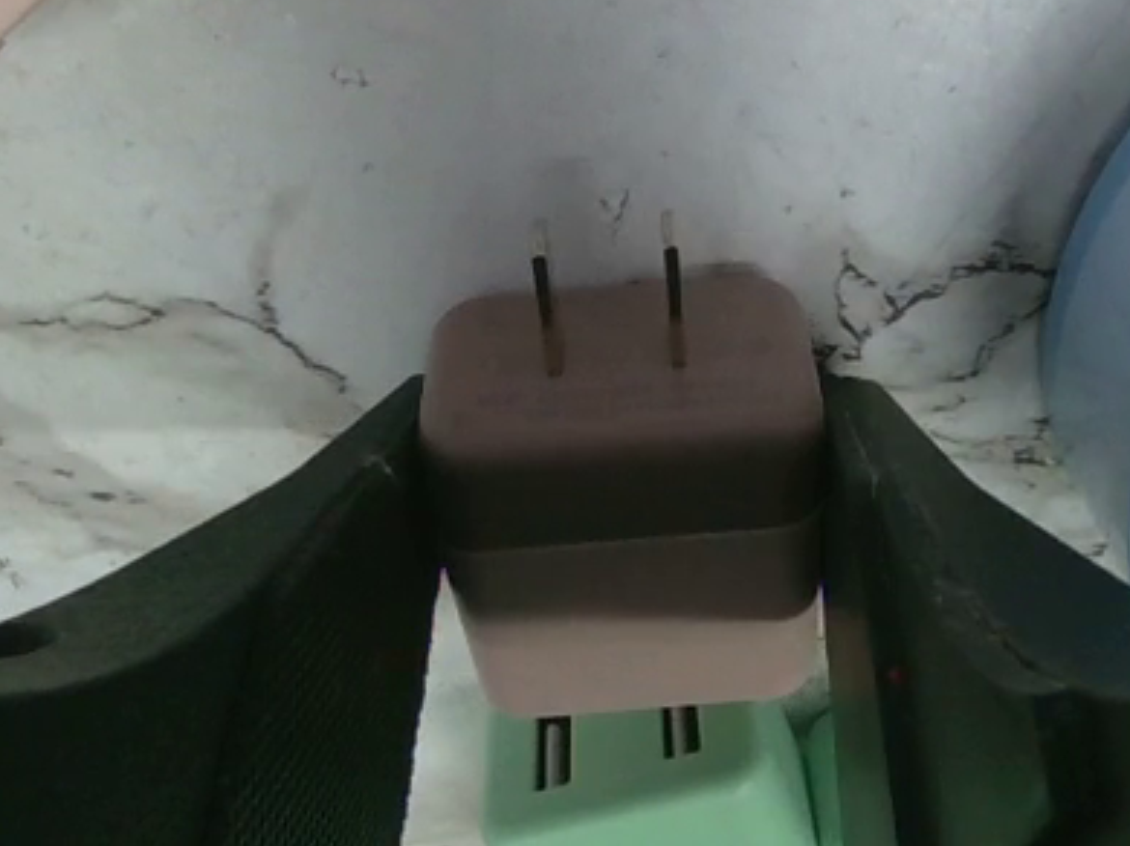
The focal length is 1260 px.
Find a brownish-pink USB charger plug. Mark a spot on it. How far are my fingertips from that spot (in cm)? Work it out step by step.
Where the fingertips would meet: at (636, 403), depth ≈ 14.9 cm
Brownish-pink USB charger plug: at (621, 398), depth ≈ 12.7 cm
Forward = object depth - fingertip depth = 12.7 - 14.9 = -2.2 cm
Right of the fingertips ≈ 0.0 cm
Down from the fingertips ≈ -0.3 cm
Straight-line distance = sqrt(forward^2 + right^2 + down^2) = sqrt((-2.2)^2 + 0.0^2 + (-0.3)^2) = 2.2 cm
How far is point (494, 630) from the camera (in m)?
0.14
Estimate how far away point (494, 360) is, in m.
0.13
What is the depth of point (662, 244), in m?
0.14
